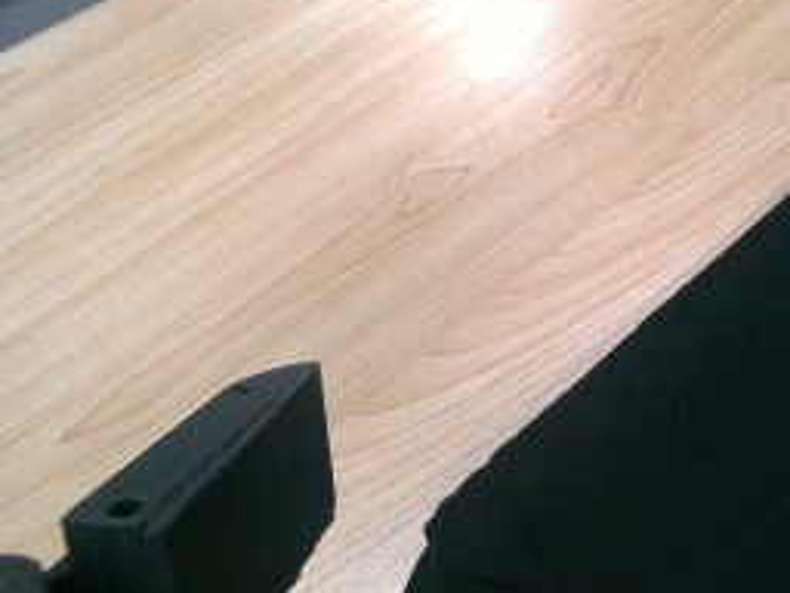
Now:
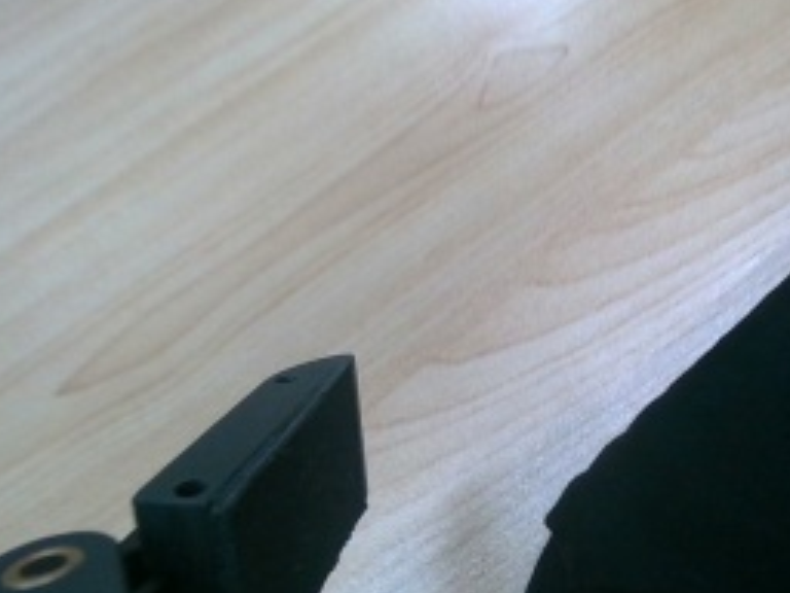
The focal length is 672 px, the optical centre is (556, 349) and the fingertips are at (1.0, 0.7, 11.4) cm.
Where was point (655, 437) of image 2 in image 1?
[513, 467]
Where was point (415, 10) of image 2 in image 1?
[353, 138]
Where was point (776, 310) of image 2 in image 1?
[604, 373]
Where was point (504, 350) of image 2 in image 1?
[408, 404]
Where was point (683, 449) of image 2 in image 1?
[529, 476]
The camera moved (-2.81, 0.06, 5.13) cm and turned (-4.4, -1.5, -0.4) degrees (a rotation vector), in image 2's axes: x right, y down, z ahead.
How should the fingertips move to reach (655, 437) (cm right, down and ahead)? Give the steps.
Match in image 1: (513, 467)
Lens distortion: small
With the camera's turn undone = (513, 467) rotated by (4.4, 1.5, 0.4) degrees = (530, 414)
Disparity in x = 530 - 655 = -125 px
Pixels from centre = 530 - 556 = -26 px
Depth = (focal length * move right - pixels from centre * move ahead) / disparity = (672 * (-2.81) - (-26) * 5.13) / (-125) = (-1888.32 - (-133.38)) / (-125) = -1754.94 / (-125) = 14.0 cm
Right of the camera = (x - centre x) * depth / focal length = (655 - 556) * 14.0 / 672 = 2.1 cm
Down from the camera = (y - centre y) * depth / focal length = (437 - 349) * 14.0 / 672 = 1.8 cm
From the fingertips = (right, down, depth) - fingertips = (2.1, 1.8, 14.0) - (1.0, 0.7, 11.4) = (1.1, 1.1, 2.6) cm
Is that point where the fingertips would close? no
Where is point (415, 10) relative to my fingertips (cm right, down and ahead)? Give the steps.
Match in image 1: (353, 138)
Lens distortion: small
With the camera's turn undone = (353, 138) rotated by (4.4, 1.5, 0.4) degrees = (368, 80)
Disparity in y = 80 - 10 = 70 px
Pixels from centre = 80 - 349 = -269 px
Depth = (focal length * move down - pixels from centre * move ahead) / disparity = (672 * 0.06 - (-269) * 5.13) / 70 = (40.32 - (-1379.97)) / 70 = 1420.29 / 70 = 20.3 cm
Right of the camera = (x - centre x) * depth / focal length = (415 - 556) * 20.3 / 672 = -4.3 cm
Down from the camera = (y - centre y) * depth / focal length = (10 - 349) * 20.3 / 672 = -10.2 cm
From the fingertips = (right, down, depth) - fingertips = (-4.3, -10.2, 20.3) - (1.0, 0.7, 11.4) = (-5.3, -10.9, 8.9) cm
Is that point where the fingertips would close? no
